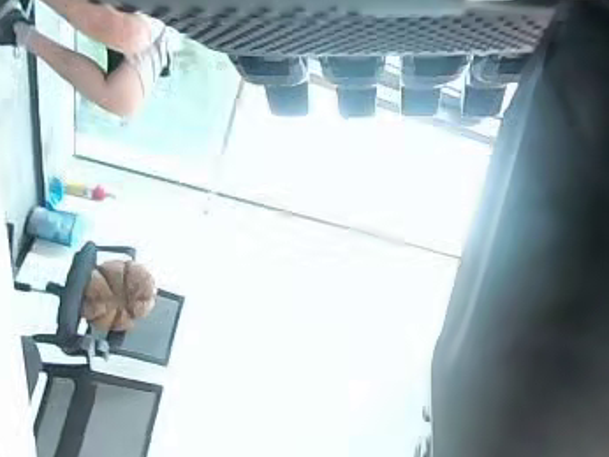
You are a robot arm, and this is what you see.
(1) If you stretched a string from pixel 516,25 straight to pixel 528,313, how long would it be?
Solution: approx 42mm
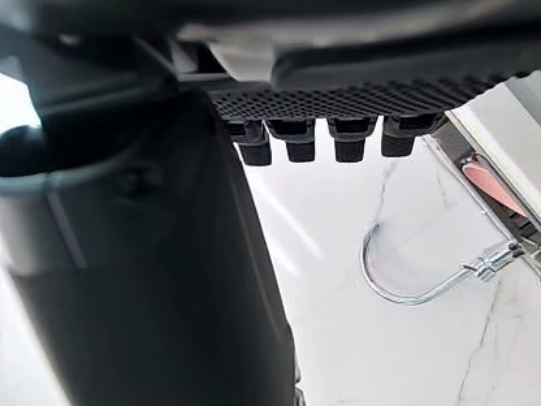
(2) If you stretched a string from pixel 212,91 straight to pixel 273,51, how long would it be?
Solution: approx 22mm
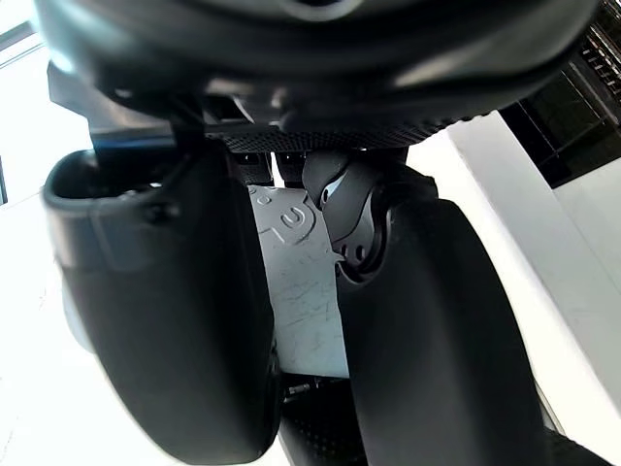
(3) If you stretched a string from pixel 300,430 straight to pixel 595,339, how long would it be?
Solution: approx 195mm
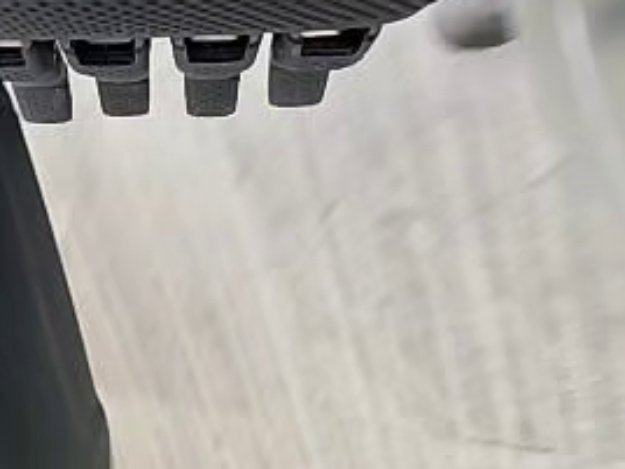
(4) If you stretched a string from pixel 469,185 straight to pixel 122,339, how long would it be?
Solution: approx 600mm
